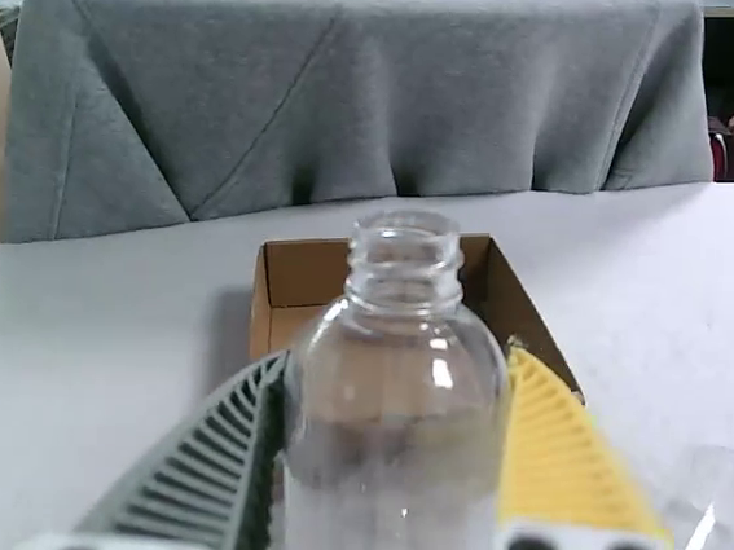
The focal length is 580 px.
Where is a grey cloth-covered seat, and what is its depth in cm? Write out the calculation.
Position in the image: (175, 102)
Edge pixels: (12, 108), (699, 61)
Apparent size = √((699 - 12)² + (108 - 61)²) = 689 px
Real size ≈ 53.8 cm
Distance from the camera = focal length · real size / apparent size = 580 · 53.8 / 689 = 45.3 cm
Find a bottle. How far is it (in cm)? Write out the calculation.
Position in the image: (396, 397)
Edge pixels: (285, 381), (508, 381)
Apparent size = 508 - 285 = 223 px
Real size ≈ 4.0 cm
Distance from the camera = focal length · real size / apparent size = 580 · 4.0 / 223 = 10.4 cm
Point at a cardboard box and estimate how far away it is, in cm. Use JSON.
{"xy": [299, 275], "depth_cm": 42.2}
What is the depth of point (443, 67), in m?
0.478
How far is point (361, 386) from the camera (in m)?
0.096
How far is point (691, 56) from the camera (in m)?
0.482
